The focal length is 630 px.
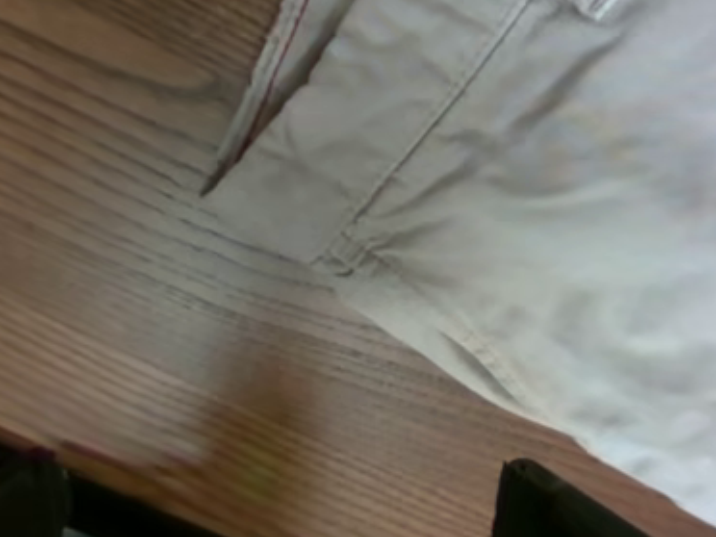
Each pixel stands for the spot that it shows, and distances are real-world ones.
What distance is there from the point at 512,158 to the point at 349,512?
0.177 meters

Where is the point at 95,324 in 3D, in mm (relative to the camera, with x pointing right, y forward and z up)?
(-105, 240, -22)

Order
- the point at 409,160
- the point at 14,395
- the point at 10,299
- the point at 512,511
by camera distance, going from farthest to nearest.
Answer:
1. the point at 14,395
2. the point at 10,299
3. the point at 409,160
4. the point at 512,511

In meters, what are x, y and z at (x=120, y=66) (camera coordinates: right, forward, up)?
(-0.075, 0.189, 0.064)

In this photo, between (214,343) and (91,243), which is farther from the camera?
(214,343)

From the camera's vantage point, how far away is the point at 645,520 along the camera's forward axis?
0.912ft

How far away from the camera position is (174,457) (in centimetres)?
27.5

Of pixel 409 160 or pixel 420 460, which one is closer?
pixel 409 160

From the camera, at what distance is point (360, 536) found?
0.965 ft

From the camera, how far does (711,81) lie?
7.39 inches

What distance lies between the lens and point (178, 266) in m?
0.225

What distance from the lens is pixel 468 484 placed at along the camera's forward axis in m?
0.273

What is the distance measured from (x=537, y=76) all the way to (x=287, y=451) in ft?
0.584

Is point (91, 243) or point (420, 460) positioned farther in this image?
point (420, 460)

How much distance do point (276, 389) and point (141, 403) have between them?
0.060 metres

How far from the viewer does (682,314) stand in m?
0.227

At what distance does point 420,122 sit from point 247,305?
92 millimetres

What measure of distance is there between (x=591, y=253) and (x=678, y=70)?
0.198 feet

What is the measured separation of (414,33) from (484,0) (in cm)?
2.0

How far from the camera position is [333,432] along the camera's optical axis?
0.262 metres

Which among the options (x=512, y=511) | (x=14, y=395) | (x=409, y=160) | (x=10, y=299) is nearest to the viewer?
(x=512, y=511)

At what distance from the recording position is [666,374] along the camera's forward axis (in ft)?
0.786

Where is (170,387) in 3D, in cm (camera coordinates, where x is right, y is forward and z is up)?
(-7.9, 25.4, -5.0)
